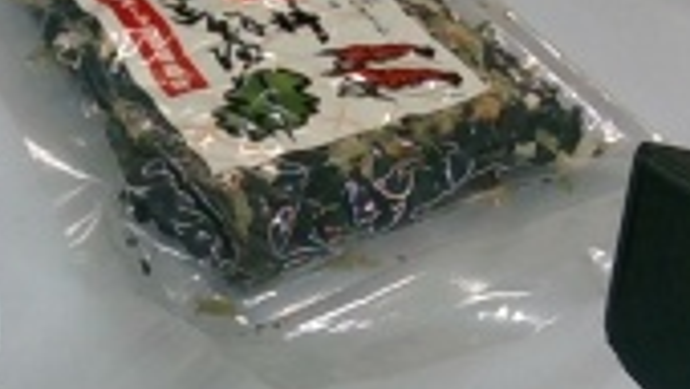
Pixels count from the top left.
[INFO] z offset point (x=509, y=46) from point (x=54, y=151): 0.066 metres.
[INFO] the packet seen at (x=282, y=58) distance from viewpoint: 0.272 metres.
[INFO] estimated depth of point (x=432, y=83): 0.281 metres.
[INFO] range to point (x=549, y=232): 0.252 metres.
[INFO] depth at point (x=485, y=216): 0.249 metres.
